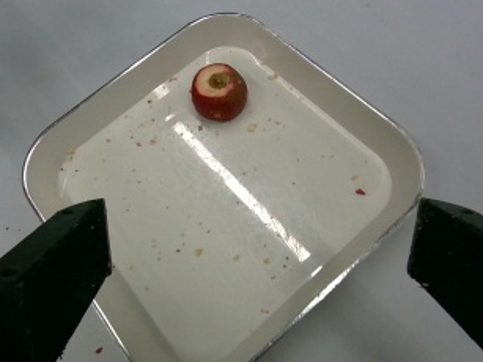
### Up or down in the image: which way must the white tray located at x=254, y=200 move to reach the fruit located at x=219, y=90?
up

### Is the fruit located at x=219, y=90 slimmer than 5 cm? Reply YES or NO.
YES.

